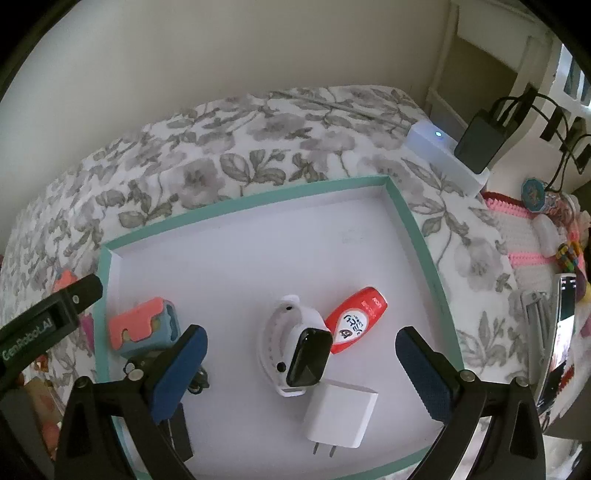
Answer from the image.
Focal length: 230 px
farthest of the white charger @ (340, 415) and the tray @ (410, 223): The tray
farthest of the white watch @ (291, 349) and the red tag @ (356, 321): The red tag
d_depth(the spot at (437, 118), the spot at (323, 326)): 0.221 m
